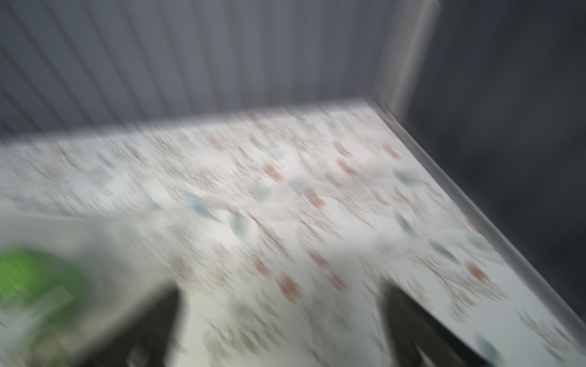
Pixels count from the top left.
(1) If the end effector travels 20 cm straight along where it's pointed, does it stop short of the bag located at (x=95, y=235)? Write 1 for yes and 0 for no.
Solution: 0
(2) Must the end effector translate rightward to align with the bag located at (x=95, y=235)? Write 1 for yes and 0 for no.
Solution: 0
